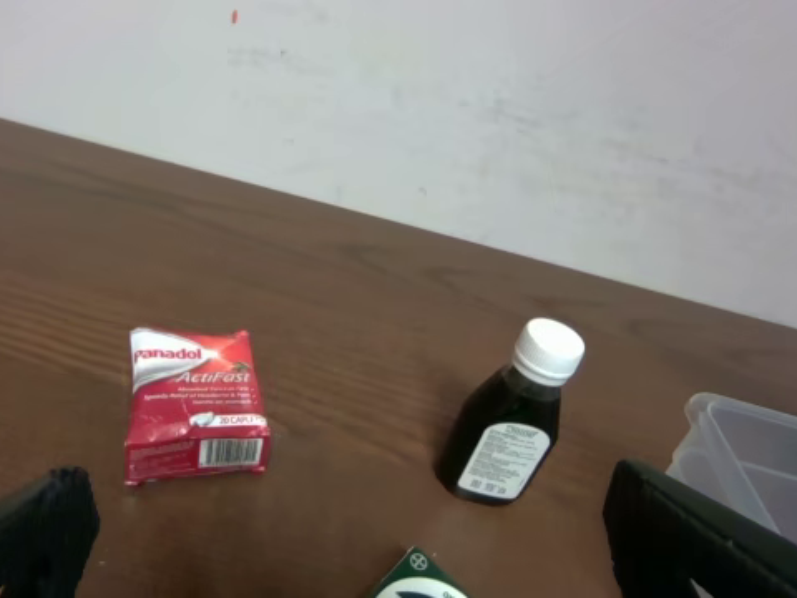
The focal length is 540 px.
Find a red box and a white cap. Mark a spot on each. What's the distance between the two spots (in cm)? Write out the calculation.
Red box: at (198, 434), depth ~ 26.5 cm
White cap: at (550, 348), depth ~ 25.5 cm
Difference across the image ~ 17.5 cm
Depth difference = 26.5 - 25.5 = 1.0 cm
Distance = sqrt(difference across the image**2 + depth difference**2) = sqrt(17.5**2 + 1.0**2) = 17.5 cm
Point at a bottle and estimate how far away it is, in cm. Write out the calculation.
Location: (505, 431)
Edges: (478, 389), (556, 439)
Apparent span = sqrt((556 - 478)**2 + (439 - 389)**2) = 93 px
Real span ~ 4.7 cm
Distance = focal length * real span / apparent span = 540 * 4.7 / 93 = 27.3 cm
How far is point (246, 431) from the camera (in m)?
0.274
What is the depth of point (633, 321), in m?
0.537
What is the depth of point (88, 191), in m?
0.523
